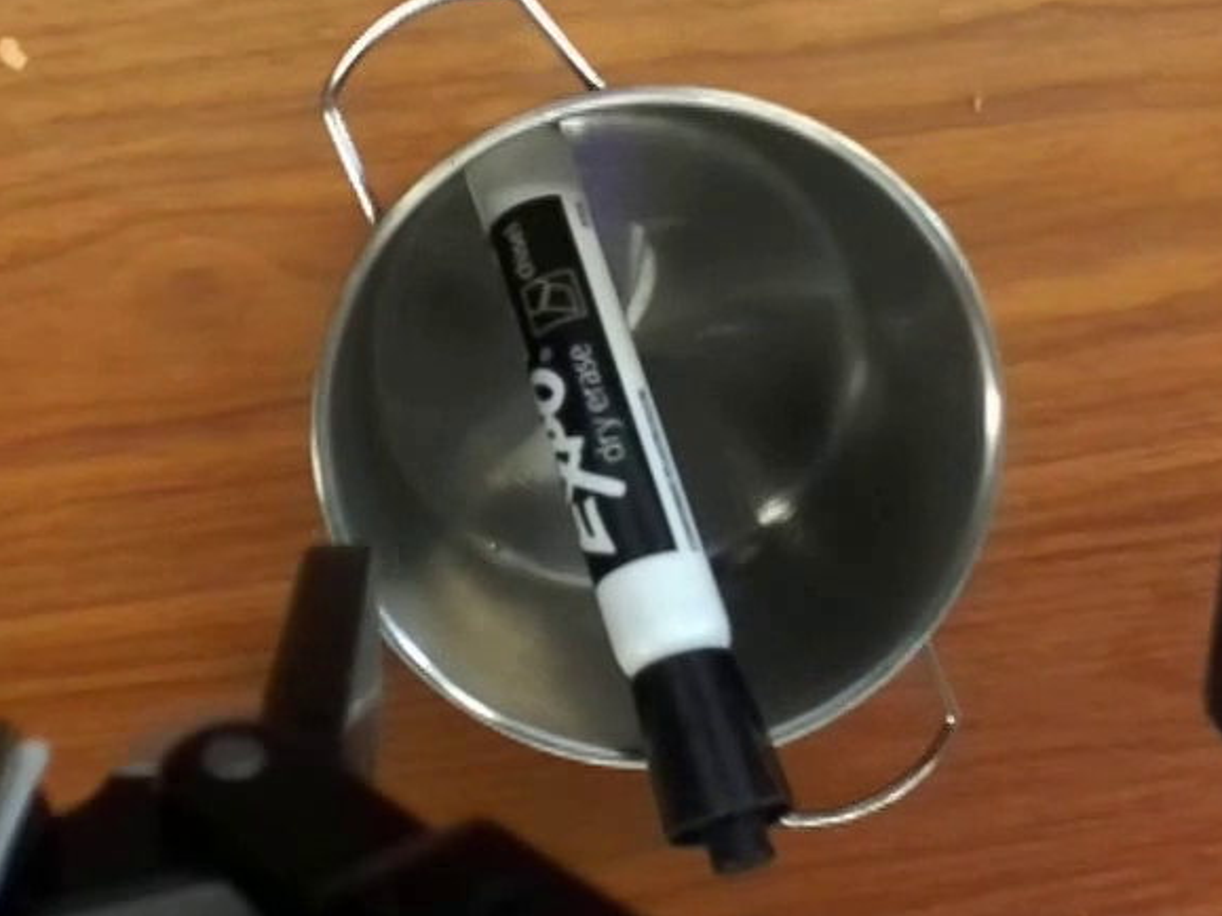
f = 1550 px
**Before I do anything, I need to know how wide the marker is. [inches]**
About 0.7in.

**How long is the marker in actual size (inches)?**
My estimate is 4.6in.

